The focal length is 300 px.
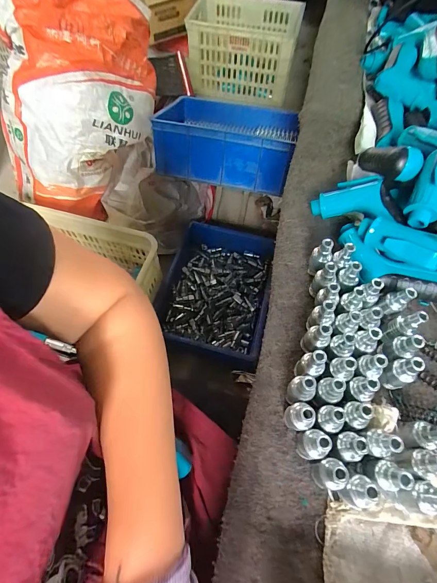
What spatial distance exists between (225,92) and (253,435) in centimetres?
159.6

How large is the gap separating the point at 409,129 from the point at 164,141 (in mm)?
553

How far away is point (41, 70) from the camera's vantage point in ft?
2.093

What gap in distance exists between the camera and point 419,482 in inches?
9.19

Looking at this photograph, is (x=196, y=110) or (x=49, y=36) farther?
(x=196, y=110)

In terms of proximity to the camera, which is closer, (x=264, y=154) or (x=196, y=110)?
(x=264, y=154)

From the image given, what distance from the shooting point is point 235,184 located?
0.819 metres

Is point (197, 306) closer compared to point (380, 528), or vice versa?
point (380, 528)

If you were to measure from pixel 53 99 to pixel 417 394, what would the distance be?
87.0cm

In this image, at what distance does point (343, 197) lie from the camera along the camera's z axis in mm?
376

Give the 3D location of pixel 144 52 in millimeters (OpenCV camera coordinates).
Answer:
(-179, -579, 736)

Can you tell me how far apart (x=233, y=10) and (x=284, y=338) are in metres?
1.674

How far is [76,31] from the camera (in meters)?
0.628

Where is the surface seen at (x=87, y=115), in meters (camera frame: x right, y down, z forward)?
(-0.305, -0.409, 0.708)

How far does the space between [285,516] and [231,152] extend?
738mm

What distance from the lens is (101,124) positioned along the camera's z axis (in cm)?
74.2

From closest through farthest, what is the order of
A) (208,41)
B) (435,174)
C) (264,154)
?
(435,174) → (264,154) → (208,41)

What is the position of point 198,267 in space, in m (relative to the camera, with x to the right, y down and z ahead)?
(-0.062, -0.073, 0.920)

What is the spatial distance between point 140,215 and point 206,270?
0.244 meters

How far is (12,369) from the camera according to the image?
0.164 m

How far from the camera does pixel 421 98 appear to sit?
18.45 inches

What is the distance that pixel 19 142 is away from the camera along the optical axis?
76.5 cm

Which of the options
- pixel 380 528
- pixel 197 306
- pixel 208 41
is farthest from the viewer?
pixel 208 41
